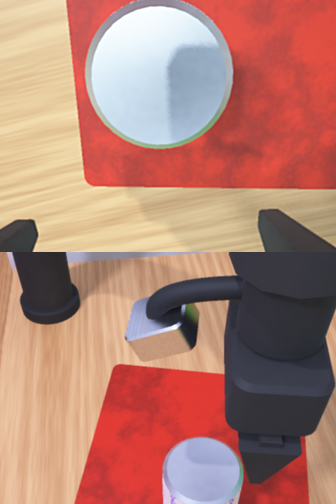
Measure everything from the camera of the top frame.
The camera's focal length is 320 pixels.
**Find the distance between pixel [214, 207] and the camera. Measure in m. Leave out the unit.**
0.309

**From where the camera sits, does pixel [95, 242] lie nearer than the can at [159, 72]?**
no

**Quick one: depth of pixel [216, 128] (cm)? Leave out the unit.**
28.3

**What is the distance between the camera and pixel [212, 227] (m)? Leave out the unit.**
0.316

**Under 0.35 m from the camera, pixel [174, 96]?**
yes

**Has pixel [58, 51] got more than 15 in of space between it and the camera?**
no

